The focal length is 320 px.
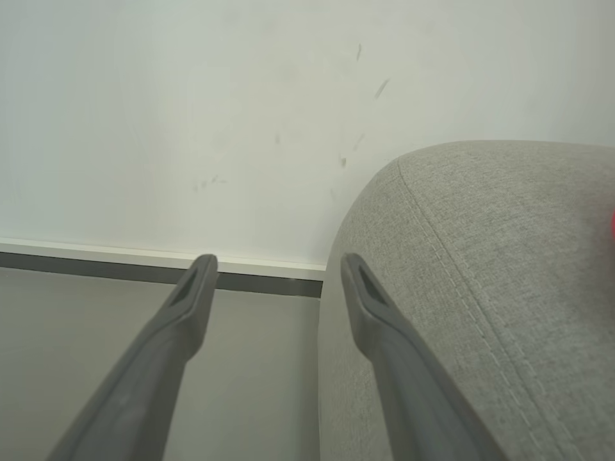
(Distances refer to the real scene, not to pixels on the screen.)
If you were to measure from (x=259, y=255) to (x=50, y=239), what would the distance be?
354mm

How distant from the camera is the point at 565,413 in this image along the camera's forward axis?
0.081m

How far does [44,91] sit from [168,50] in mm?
177

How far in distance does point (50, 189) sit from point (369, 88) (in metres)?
0.472

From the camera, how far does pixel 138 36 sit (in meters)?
0.345

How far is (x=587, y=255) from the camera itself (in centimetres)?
11.8

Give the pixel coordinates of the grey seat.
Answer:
(487, 256)

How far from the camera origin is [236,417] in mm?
359

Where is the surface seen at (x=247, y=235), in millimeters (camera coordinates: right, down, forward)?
(-92, 8, 470)

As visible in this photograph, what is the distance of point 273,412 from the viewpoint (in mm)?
369

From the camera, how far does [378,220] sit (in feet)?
0.708

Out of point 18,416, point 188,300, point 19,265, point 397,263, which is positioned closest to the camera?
point 188,300

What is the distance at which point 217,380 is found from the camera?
0.396 m

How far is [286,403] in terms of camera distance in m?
0.380

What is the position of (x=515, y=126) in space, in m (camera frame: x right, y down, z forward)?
(0.242, -0.121, 0.380)

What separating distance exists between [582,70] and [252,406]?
539mm

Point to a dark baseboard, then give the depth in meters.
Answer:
(39, 263), 0.509 meters

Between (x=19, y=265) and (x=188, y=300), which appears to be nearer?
(x=188, y=300)

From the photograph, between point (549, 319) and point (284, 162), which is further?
point (284, 162)
